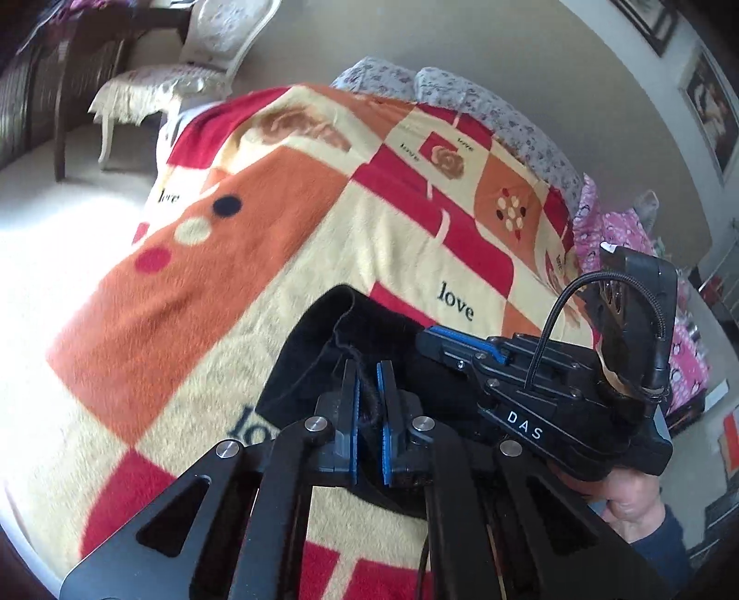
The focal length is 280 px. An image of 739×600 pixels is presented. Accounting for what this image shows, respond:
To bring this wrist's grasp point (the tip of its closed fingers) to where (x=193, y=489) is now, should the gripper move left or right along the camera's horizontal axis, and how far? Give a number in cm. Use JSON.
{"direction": "left", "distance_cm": 4.3}

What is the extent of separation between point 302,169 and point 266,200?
0.215 ft

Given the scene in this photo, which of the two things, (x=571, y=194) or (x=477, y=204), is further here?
(x=571, y=194)

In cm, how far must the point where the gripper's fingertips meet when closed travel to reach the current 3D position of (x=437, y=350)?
6.6

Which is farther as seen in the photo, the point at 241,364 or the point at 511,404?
the point at 241,364

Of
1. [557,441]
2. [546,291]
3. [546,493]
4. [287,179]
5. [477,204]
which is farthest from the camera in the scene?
[477,204]

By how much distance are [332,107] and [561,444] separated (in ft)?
2.08

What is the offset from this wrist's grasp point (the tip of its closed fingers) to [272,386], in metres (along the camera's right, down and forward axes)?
(-0.055, 0.015, 0.026)

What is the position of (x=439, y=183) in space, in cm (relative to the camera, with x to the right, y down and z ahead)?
(16.9, -26.9, 59.5)

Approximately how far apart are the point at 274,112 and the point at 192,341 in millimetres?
479

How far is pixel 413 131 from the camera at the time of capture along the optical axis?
2.119 ft

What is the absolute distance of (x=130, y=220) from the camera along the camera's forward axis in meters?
0.78

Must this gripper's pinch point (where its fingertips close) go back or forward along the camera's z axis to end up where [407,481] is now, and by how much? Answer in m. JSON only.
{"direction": "back", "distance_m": 0.064}

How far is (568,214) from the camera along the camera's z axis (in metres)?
0.82

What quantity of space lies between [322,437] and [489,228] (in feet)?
2.13

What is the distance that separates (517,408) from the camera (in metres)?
0.12

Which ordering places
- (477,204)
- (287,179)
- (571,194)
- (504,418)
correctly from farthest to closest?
(571,194) → (477,204) → (287,179) → (504,418)

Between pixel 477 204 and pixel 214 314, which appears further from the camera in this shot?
pixel 477 204

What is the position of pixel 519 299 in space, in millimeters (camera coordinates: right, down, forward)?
(219, -3, 365)

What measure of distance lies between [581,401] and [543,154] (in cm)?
107.7

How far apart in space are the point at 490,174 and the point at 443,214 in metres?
0.50

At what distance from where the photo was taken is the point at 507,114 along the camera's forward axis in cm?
77.1

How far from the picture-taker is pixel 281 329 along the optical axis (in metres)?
0.20

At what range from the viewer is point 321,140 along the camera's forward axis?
44.9 centimetres

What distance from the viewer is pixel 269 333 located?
0.20m

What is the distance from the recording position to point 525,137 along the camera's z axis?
792 mm

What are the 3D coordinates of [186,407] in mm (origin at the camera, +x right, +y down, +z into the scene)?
(-103, 61, 133)
